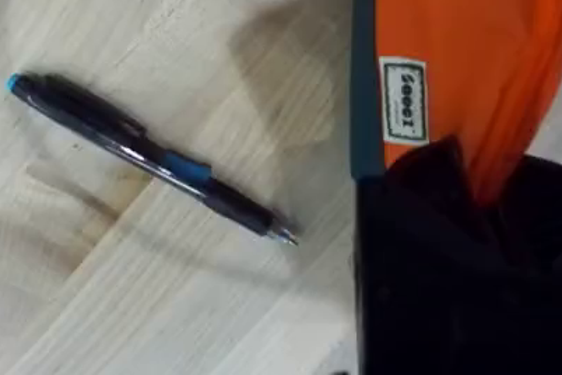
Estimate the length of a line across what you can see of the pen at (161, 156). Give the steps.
True span ≈ 14.0 cm
Endpoints: (15, 74), (289, 228)
Span in the image = √((289 - 15)² + (228 - 74)²) = 314 px
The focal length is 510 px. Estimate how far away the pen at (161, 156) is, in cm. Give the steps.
Distance from the camera = focal length × true span / span in the image = 510 × 14.0 / 314 = 22.7 cm
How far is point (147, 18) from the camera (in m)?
0.222
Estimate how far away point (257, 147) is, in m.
0.246
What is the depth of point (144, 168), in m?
0.234
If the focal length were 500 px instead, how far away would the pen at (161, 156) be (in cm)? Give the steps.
Distance from the camera = focal length × true span / span in the image = 500 × 14.0 / 314 = 22.3 cm
